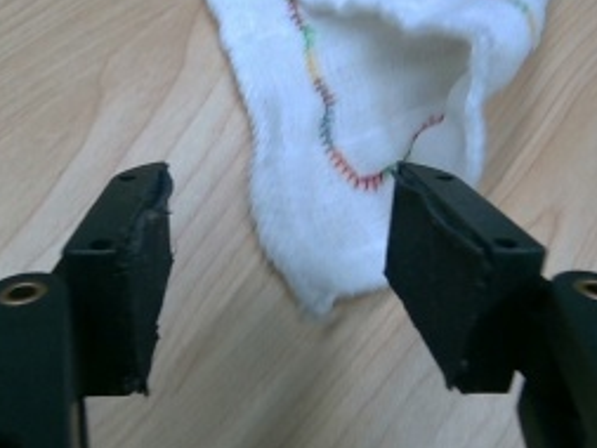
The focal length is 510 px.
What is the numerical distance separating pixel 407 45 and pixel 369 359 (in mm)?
98

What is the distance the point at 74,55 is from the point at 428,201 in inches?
4.92

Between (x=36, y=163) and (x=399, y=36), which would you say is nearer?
(x=36, y=163)

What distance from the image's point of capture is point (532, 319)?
78 mm

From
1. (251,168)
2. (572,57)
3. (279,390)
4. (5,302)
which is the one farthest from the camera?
(572,57)

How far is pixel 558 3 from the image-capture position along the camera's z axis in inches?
7.53

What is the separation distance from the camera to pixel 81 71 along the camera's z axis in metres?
0.154

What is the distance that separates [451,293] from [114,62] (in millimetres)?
127

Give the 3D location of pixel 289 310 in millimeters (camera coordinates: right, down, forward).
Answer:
(-3, 21, 127)

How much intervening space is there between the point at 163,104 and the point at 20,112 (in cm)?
4.3

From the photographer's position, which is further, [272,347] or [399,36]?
[399,36]

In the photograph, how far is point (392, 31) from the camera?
0.166m

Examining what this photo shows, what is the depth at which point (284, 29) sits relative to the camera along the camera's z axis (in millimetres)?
171

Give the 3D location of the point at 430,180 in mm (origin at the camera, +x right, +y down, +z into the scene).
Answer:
(24, -8, 97)

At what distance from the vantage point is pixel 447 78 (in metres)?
0.159

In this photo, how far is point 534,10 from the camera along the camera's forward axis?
0.552ft

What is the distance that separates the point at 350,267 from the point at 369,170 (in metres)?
0.031

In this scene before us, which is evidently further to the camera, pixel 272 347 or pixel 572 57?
pixel 572 57

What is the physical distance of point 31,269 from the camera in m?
0.124

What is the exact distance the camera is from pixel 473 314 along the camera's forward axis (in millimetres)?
78

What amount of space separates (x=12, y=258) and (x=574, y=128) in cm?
16.6

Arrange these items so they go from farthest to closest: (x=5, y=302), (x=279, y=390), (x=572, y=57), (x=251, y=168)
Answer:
(x=572, y=57)
(x=251, y=168)
(x=279, y=390)
(x=5, y=302)

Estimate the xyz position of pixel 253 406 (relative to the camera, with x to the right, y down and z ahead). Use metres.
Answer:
(-0.010, 0.041, 0.116)
